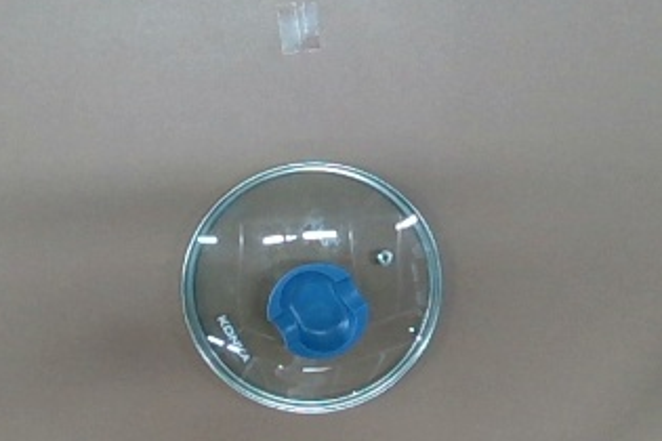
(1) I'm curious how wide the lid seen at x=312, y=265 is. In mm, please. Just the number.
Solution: 170
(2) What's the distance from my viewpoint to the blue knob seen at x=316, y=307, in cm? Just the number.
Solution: 49.3
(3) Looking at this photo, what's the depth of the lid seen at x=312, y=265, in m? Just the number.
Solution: 0.493
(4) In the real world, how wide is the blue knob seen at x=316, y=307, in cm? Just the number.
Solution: 5.2
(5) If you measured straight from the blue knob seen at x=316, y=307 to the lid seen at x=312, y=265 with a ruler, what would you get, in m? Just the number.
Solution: 0.026
